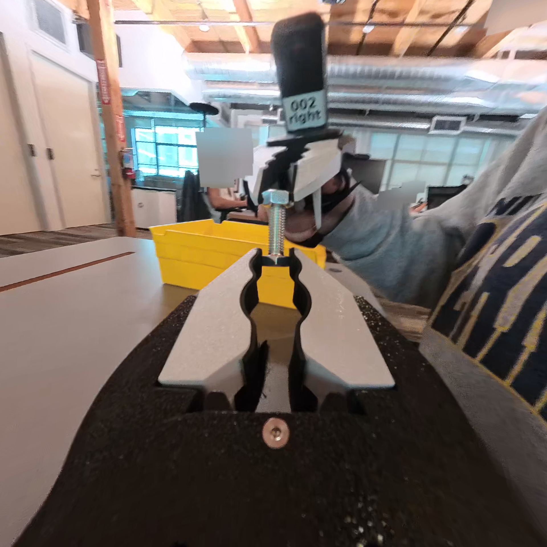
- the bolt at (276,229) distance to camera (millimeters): 129
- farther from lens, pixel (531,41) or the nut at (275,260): pixel (531,41)
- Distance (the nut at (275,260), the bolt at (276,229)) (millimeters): 17
